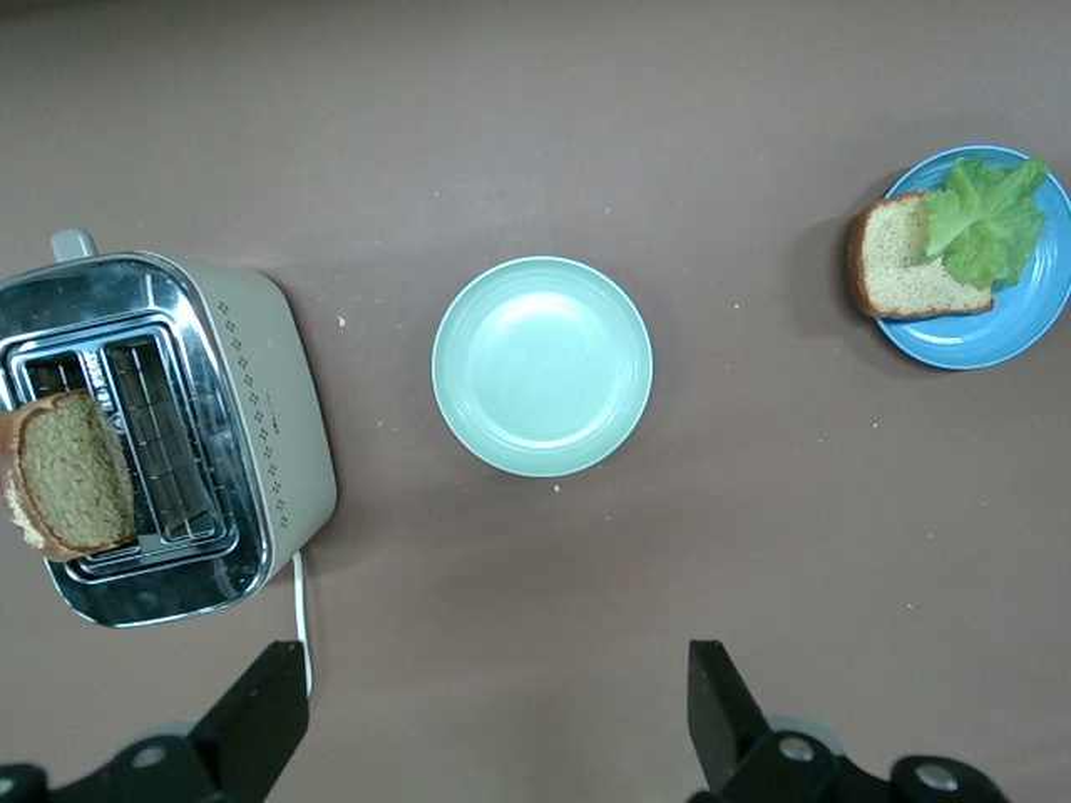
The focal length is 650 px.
How far away from the viewer does the green lettuce leaf sit? Roughly is fine. Use a full sentence.
In camera coordinates, the green lettuce leaf has a depth of 0.56 m.

Tell me the width of the plate located at 541,358 in the real world. Roughly is fine. Use a full sentence.
The plate located at 541,358 measures 0.20 m across.

What distance is there between the plate located at 541,358 and the green lettuce leaf located at 988,221? Roughly is fine. Use a full sentence.
The Euclidean distance from the plate located at 541,358 to the green lettuce leaf located at 988,221 measures 0.41 m.

Between the bread slice located at 894,283 and the toaster, what's closest to the camera? Use a full sentence.
Of the toaster and the bread slice located at 894,283, the one nearer the lens is the toaster.

Checking: how far is the plate located at 541,358 from my camera right now? Roughly is fine. Use a full sentence.
Measured from the camera, the plate located at 541,358 is 0.60 m away.

